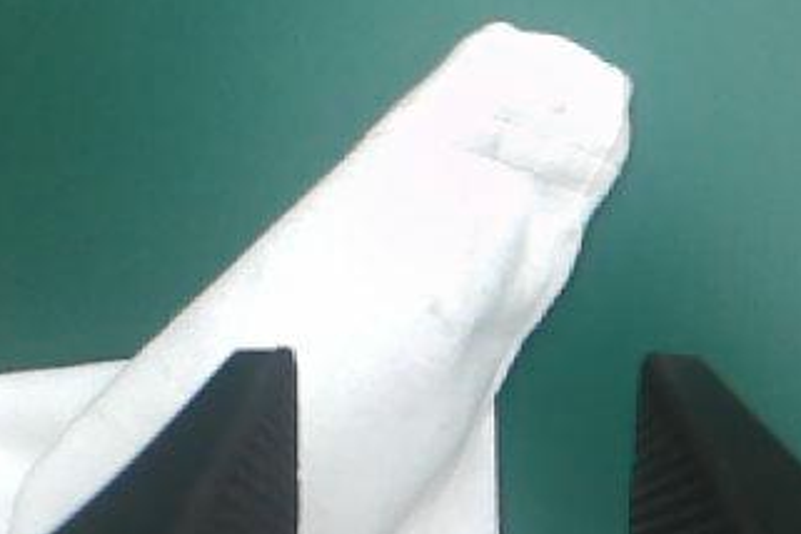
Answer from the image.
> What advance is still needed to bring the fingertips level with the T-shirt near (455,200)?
81mm
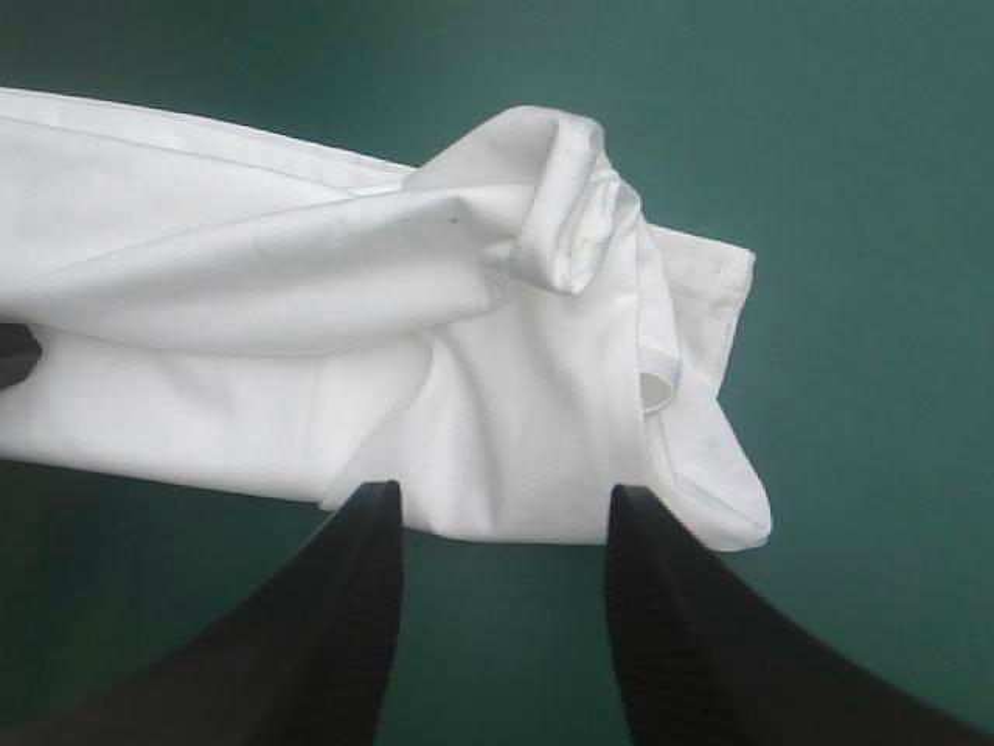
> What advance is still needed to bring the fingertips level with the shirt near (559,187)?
117mm
